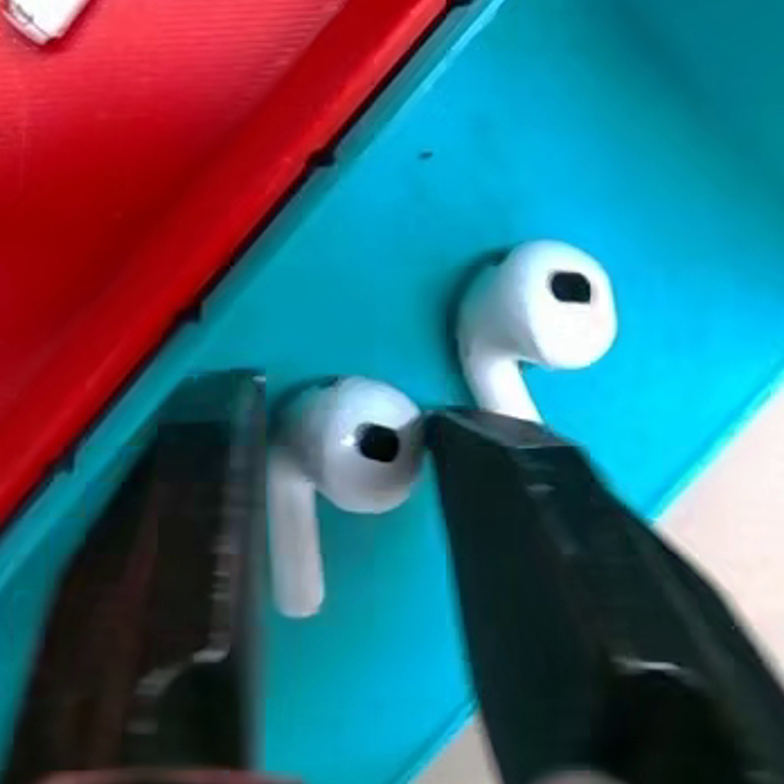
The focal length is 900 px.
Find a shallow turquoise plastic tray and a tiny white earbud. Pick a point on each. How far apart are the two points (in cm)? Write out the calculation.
Shallow turquoise plastic tray: at (731, 154), depth ≈ 11.1 cm
Tiny white earbud: at (539, 307), depth ≈ 10.1 cm
Difference across the image ≈ 3.3 cm
Depth difference = 11.1 − 10.1 = 1.0 cm
Straight-line distance = √(difference across the image² + depth difference²) = √(3.3² + 1.0²) = 3.4 cm
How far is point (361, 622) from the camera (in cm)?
11.1
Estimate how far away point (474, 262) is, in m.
0.11
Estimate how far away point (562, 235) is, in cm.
10.9
